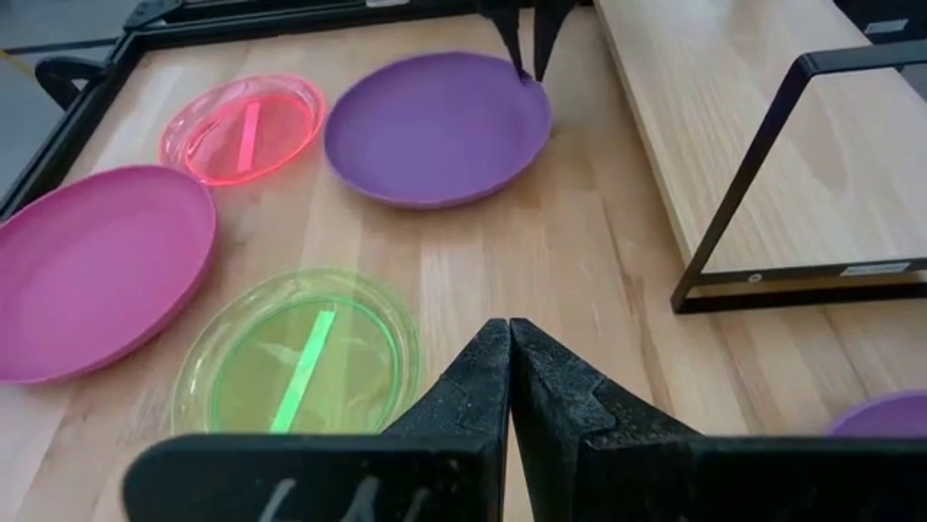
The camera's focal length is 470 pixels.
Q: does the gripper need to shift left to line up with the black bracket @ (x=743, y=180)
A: no
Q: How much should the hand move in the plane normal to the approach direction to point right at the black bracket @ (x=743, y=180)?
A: It's 0.111 metres to the right and 0.020 metres up.
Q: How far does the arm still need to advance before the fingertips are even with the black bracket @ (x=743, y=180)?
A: About 0.110 metres, forward only.
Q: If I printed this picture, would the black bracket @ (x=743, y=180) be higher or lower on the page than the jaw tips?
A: In the picture, the black bracket @ (x=743, y=180) appears higher than the jaw tips.
